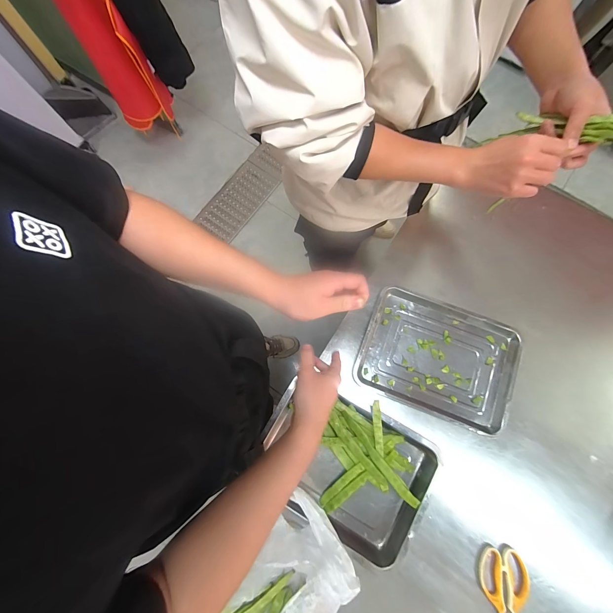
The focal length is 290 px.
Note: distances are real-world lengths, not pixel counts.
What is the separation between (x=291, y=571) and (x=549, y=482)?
572 mm

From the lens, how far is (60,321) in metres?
0.238

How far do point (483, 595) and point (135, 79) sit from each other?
211.1 cm

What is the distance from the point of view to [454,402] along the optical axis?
0.662 meters

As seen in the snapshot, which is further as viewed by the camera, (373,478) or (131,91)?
(131,91)

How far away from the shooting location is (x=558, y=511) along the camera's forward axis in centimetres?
60.9

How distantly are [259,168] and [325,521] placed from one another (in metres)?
1.760

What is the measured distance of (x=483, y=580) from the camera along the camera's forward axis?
23.09 inches

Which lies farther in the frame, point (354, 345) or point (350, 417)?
point (354, 345)

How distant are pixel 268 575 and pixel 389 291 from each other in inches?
25.75

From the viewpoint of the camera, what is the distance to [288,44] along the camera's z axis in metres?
0.319

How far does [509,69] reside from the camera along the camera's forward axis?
195.6cm

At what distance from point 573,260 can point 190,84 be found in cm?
239.0

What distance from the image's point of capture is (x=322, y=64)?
34.1 centimetres

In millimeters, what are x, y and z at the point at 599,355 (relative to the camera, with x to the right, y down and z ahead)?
(703, 116, 701)

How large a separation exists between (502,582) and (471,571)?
60 mm

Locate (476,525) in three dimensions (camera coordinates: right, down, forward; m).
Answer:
(0.351, 0.455, 0.606)

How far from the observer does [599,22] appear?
1.656 meters

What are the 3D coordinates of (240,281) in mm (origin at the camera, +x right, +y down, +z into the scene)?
(-91, -34, 403)

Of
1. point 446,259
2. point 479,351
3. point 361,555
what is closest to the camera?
point 361,555

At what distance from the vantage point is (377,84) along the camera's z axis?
412mm

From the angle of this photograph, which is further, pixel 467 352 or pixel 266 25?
pixel 467 352

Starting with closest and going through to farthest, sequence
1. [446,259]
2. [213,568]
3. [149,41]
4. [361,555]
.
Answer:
[213,568]
[361,555]
[446,259]
[149,41]
